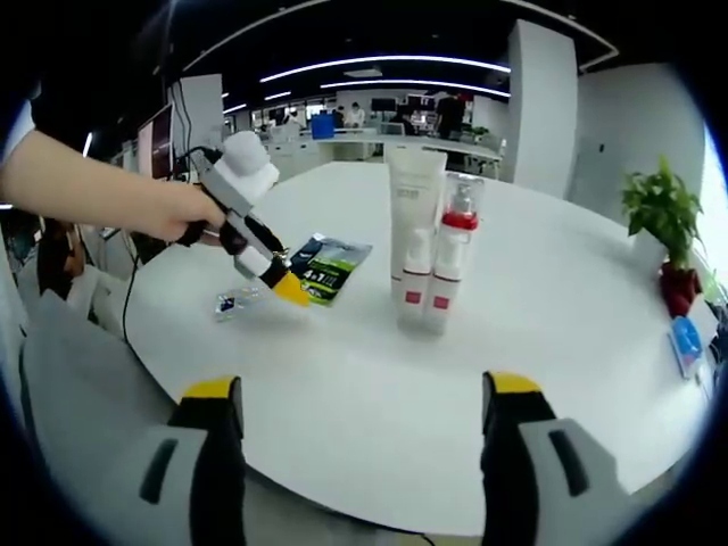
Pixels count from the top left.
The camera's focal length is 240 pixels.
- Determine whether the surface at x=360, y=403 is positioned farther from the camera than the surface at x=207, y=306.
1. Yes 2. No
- 2.
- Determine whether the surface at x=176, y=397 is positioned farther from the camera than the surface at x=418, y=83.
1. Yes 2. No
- 2.
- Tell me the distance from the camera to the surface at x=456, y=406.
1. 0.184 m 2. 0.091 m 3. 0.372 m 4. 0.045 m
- 1.
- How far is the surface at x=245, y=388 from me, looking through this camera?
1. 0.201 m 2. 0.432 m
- 1.
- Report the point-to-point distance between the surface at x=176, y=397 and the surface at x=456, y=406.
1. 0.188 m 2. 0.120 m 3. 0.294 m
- 3.
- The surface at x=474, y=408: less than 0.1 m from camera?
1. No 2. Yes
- 1.
